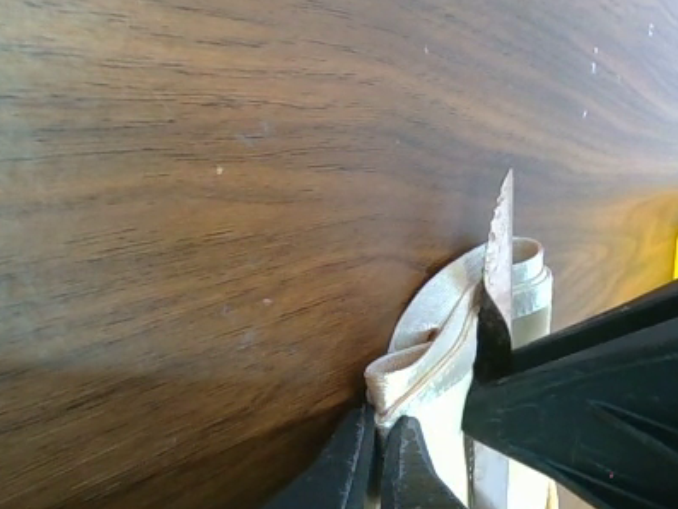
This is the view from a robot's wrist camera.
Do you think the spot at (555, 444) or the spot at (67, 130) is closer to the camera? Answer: spot at (67, 130)
